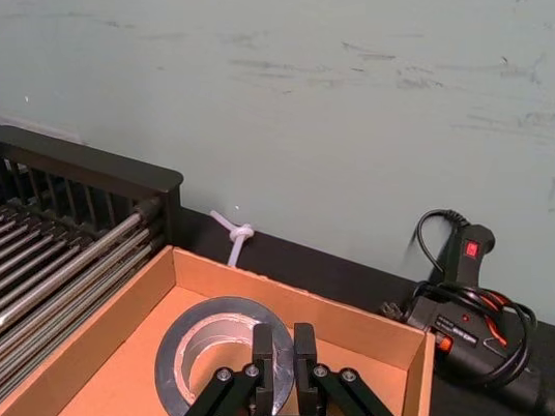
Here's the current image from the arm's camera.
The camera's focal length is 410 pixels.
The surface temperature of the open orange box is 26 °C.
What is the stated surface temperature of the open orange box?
26 °C
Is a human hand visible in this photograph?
No, none is visible.
Where along the depth axis is the spot at pixel (158,164), counting from the camera?
43.9 centimetres
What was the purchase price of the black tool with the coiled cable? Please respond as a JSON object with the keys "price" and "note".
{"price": null, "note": "The price cannot be determined from the photograph."}
What's the as-the-crow-flies distance from the tray seen at (132,370) to the spot at pixel (235,50)?
25.9 centimetres
Find the depth of the spot at pixel (185,26).
35.1 centimetres
Which is nearer in depth, the spot at pixel (348,273) or the spot at pixel (462,290)?
The spot at pixel (462,290)
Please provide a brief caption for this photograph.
Black gripper above a grey ring in an open box
